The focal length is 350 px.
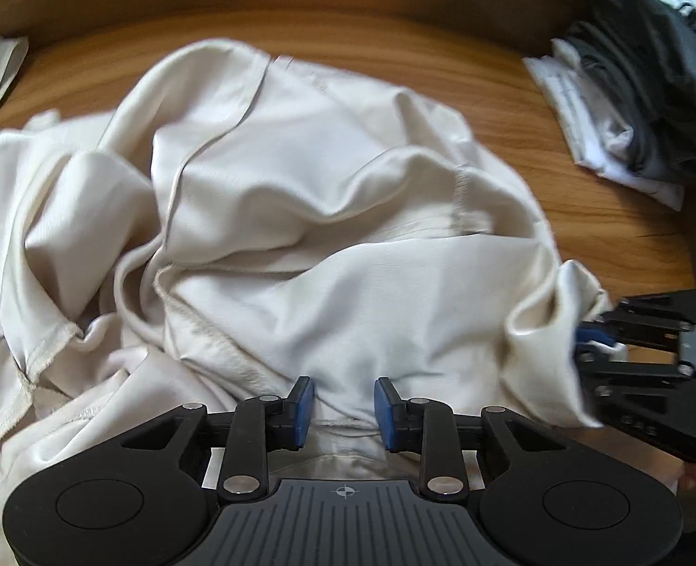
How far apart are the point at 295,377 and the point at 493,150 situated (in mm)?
241

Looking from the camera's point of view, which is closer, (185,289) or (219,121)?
(185,289)

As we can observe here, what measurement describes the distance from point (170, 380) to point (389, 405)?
0.260 feet

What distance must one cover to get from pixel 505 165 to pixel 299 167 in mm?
168

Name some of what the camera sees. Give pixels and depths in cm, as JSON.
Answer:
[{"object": "cream garment", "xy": [301, 200], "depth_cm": 13.7}]

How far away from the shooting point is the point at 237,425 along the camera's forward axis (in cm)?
7.9

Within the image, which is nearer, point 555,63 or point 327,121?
point 327,121

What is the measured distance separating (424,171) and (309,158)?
5.2 cm

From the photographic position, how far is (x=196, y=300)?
0.124 metres

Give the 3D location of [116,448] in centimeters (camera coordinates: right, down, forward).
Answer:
(-5.3, 3.7, 5.9)

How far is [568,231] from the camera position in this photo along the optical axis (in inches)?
10.07

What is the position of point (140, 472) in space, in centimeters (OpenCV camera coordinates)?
(-4.2, 3.8, 5.3)

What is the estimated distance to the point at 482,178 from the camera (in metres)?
0.153

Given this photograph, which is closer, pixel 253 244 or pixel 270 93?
pixel 253 244

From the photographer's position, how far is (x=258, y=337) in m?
0.127

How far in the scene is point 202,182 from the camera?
127 millimetres

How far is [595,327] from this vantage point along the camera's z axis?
16.9 cm

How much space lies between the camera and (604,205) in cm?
29.1
